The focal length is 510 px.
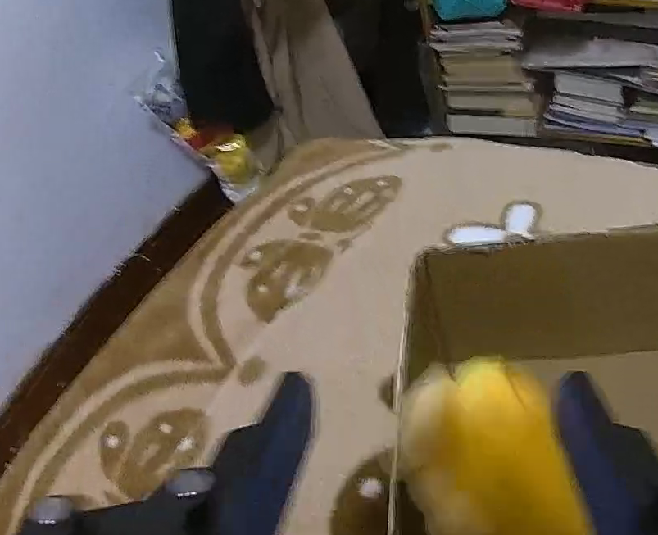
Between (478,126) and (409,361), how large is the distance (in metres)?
1.016

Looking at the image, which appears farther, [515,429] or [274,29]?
[274,29]

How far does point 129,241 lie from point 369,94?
27.22 inches

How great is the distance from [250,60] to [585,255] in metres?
0.958

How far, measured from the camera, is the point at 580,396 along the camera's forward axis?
3.76 inches

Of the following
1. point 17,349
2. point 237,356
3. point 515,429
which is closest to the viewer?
point 515,429

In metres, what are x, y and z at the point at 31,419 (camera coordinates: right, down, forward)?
(-0.727, 0.354, 1.016)

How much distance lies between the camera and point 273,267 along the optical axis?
46.1cm

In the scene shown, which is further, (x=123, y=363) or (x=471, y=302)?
(x=123, y=363)

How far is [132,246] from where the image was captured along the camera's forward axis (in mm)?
1212

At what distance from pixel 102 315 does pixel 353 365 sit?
1007mm

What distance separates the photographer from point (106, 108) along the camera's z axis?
1057mm

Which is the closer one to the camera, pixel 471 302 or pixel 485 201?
pixel 471 302

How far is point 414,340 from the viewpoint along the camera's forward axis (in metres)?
0.207

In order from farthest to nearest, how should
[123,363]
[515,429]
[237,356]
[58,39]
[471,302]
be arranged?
[58,39] > [123,363] > [237,356] > [471,302] > [515,429]

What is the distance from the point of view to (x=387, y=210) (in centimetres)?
45.7

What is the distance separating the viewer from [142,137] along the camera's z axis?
1.152m

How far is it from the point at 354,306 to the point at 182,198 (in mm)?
1025

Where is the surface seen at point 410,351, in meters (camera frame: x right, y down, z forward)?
(0.032, 0.034, 0.199)

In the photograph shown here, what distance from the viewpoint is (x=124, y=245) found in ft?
3.922

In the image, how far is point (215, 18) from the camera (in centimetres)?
92.7

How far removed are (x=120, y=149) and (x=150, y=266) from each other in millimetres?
307

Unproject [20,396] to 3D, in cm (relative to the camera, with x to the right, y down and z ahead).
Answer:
(-74.2, 29.6, 100.0)
